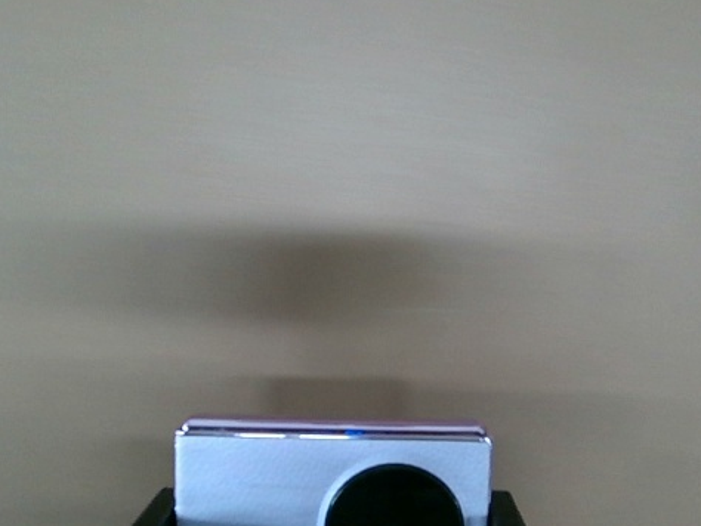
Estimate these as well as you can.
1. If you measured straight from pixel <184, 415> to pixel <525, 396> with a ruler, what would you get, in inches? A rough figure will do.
5 inches.
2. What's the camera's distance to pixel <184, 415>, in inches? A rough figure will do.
8 inches.
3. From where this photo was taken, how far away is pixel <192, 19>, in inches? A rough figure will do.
7 inches.
